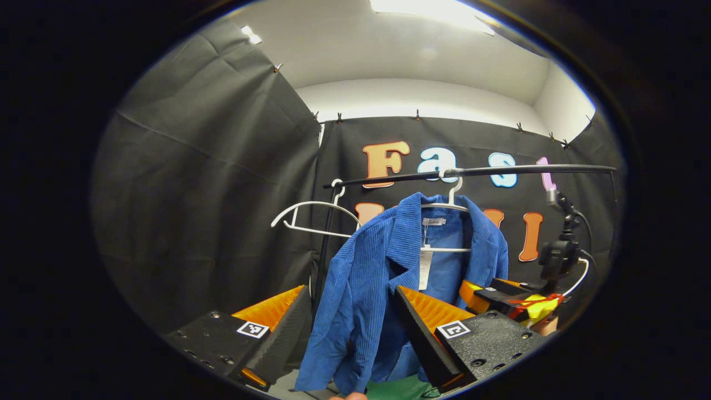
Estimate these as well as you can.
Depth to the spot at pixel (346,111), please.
I'd estimate 115.6cm.
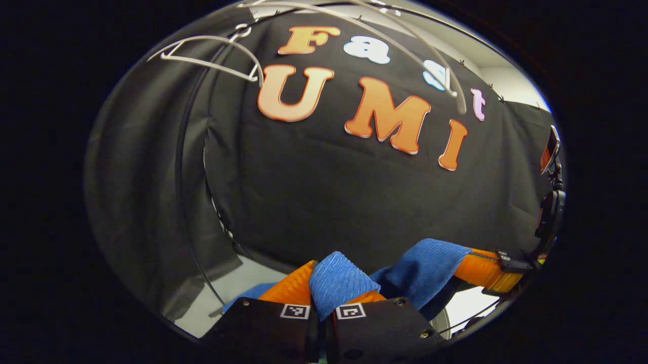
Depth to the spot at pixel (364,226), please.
I'd estimate 80.6cm.
